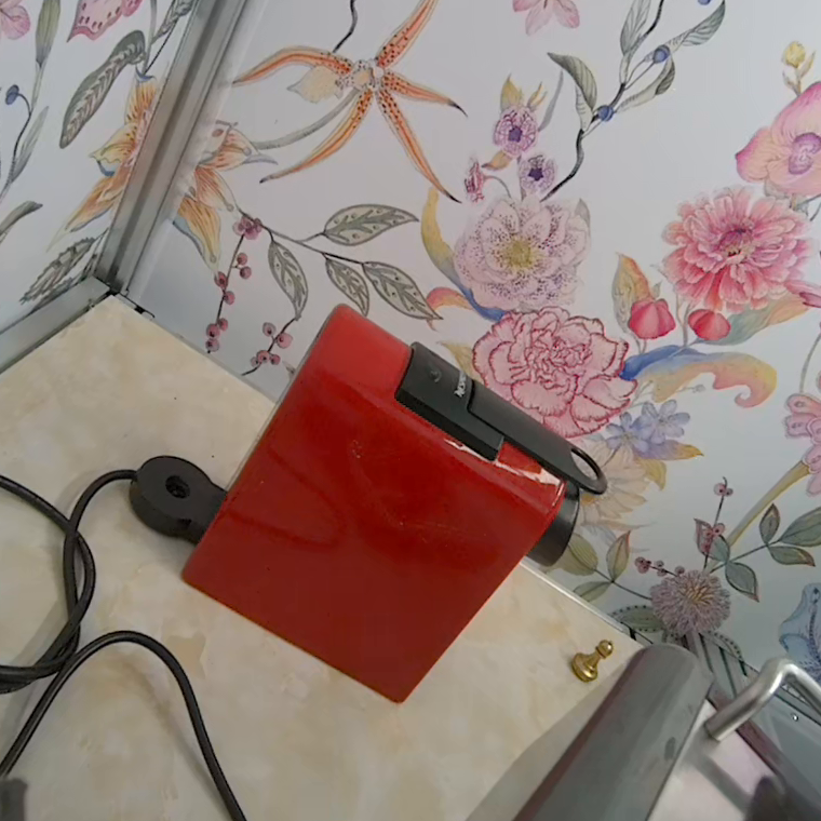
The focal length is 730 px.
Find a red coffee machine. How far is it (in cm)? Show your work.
Pixel: (402, 487)
Edges: (309, 653), (478, 384)
Span in pixels = √((478 - 309)² + (653 - 384)²) = 318 px
True span ≈ 21.2 cm
Depth = focal length × true span / span in pixels = 730 × 21.2 / 318 = 48.7 cm
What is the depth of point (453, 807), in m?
0.486
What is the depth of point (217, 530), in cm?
47.6
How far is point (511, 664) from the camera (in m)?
0.622
